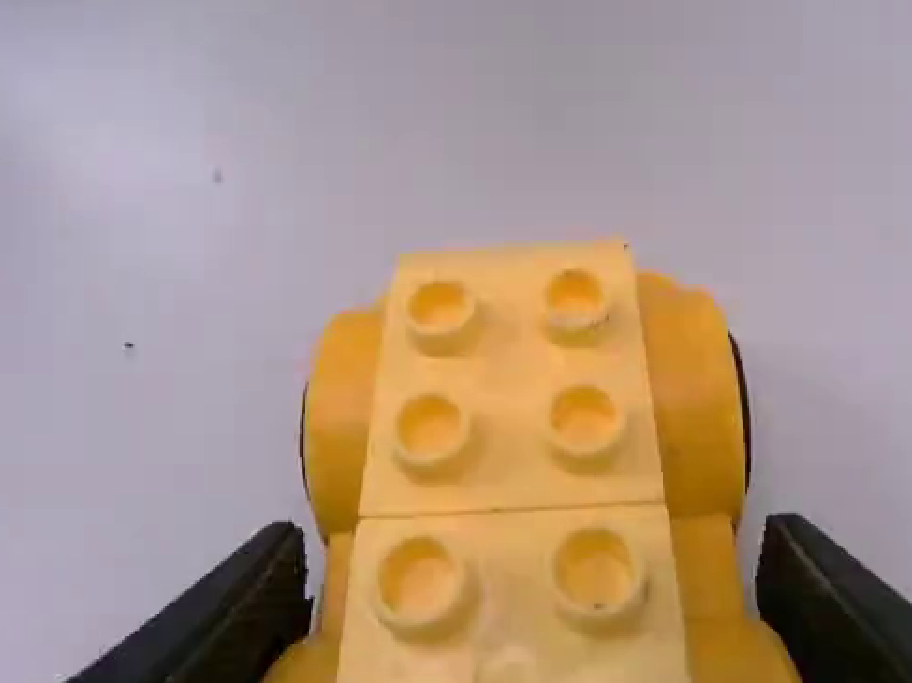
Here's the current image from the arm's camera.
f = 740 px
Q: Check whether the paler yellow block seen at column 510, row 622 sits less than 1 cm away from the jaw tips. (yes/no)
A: No
